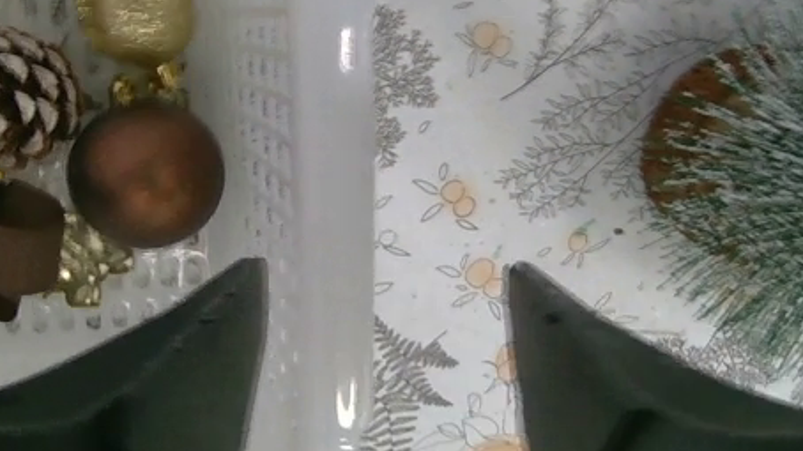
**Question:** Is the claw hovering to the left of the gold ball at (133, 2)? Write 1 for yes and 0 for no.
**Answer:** 0

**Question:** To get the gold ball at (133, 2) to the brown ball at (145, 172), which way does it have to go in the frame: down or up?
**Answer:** Down.

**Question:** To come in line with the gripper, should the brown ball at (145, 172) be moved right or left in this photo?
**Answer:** Right.

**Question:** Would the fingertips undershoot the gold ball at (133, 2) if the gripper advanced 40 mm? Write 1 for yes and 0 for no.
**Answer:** 1

